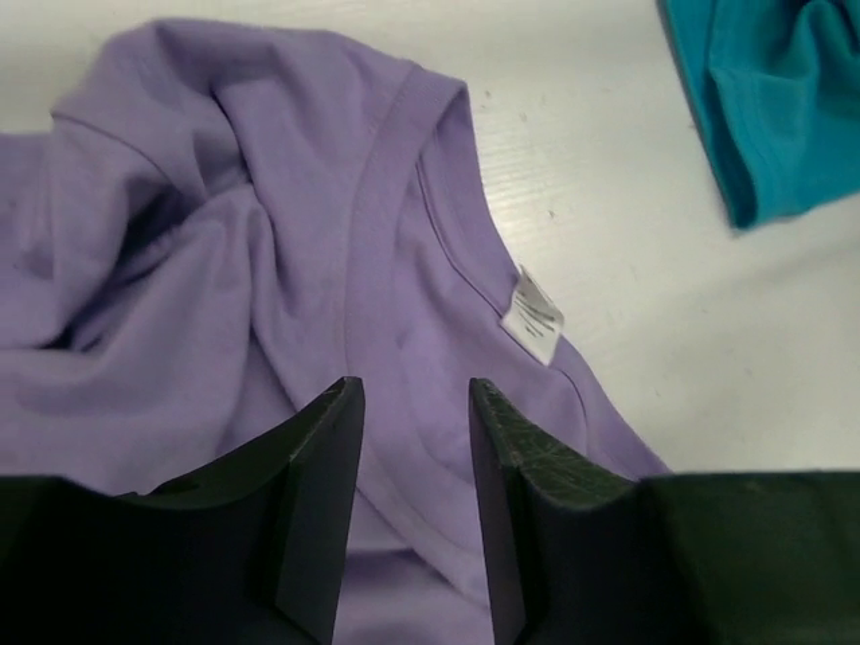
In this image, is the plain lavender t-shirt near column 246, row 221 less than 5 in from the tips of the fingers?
Yep
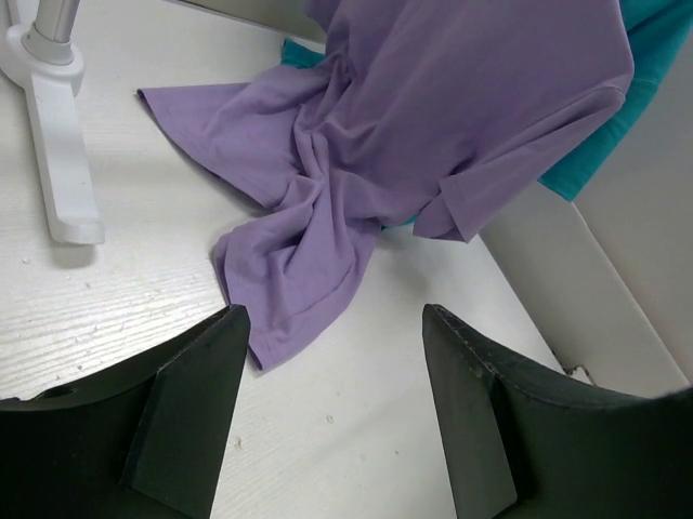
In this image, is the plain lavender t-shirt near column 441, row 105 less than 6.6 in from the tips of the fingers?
Nope
